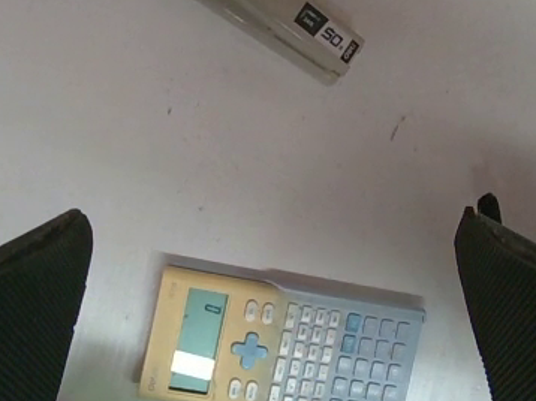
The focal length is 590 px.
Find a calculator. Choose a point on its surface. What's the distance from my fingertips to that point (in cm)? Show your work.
Where the fingertips would meet: pixel (271, 224), depth ≈ 14.9 cm
Calculator: pixel (297, 352), depth ≈ 34.5 cm
Ahead = object depth − fingertip depth = 34.5 − 14.9 = 19.6 cm
Right of the fingertips ≈ 1.3 cm
Down from the fingertips ≈ 9.9 cm
Total distance = √(ahead² + right² + down²) = √(19.6² + 1.3² + 9.9²) = 22.0 cm
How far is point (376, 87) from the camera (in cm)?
36.7
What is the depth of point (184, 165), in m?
0.349
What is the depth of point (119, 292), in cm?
34.4
